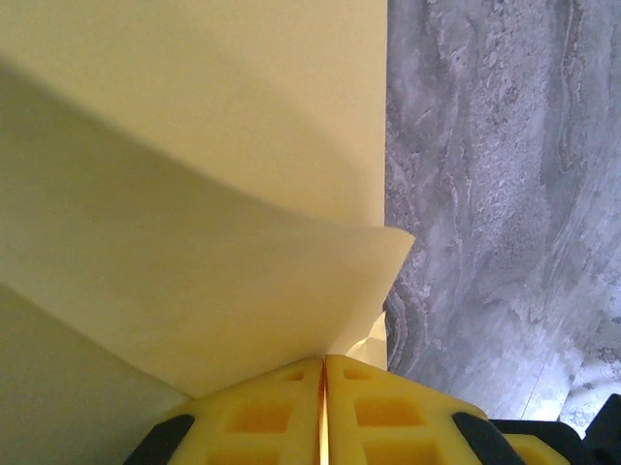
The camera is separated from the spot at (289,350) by 83 millimetres.
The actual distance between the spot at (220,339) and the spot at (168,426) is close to 16 millimetres.
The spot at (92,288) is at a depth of 51 millimetres.
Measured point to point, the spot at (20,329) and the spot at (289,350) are 49 millimetres apart.
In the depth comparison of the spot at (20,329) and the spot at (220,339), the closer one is the spot at (20,329).
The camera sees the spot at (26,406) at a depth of 50 millimetres.
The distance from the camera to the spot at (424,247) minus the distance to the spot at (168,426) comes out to 50 millimetres.
